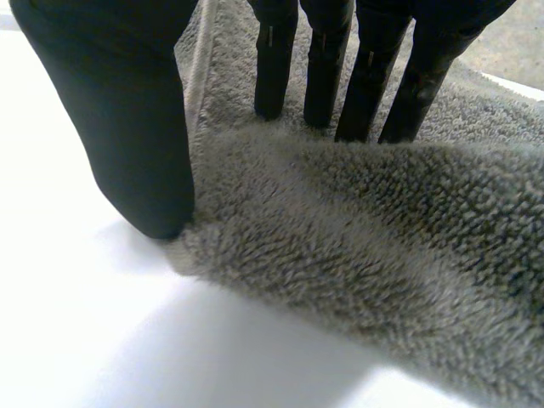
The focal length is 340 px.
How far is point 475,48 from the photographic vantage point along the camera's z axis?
640 mm

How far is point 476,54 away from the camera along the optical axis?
25.29 inches

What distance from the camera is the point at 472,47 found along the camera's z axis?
25.35 inches

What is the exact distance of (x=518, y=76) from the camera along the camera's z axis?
1.976 feet

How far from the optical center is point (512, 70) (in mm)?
607
